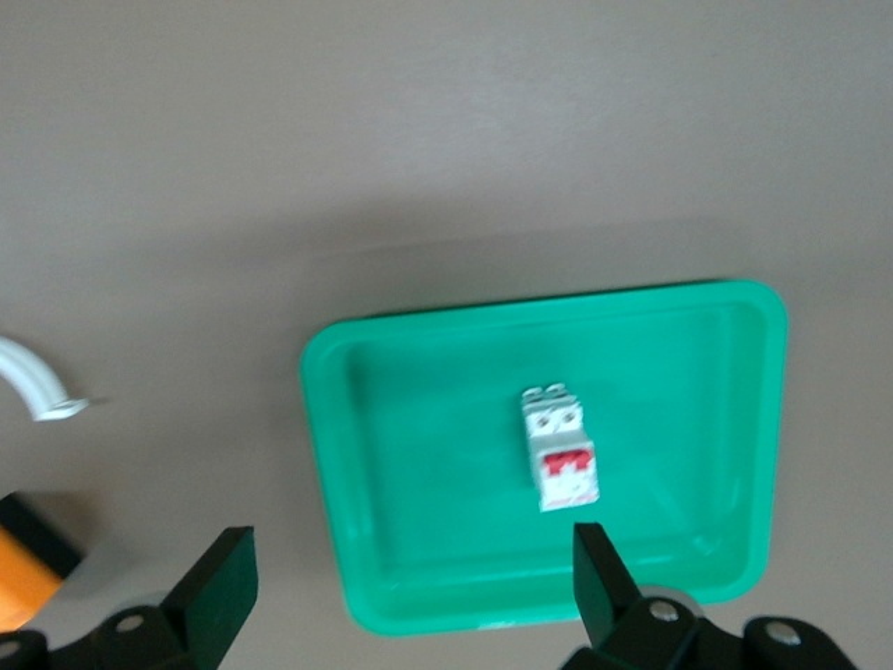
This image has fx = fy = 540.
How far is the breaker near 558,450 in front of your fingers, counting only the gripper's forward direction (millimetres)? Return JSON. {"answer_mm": 180}
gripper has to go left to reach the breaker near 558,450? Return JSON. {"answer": false}
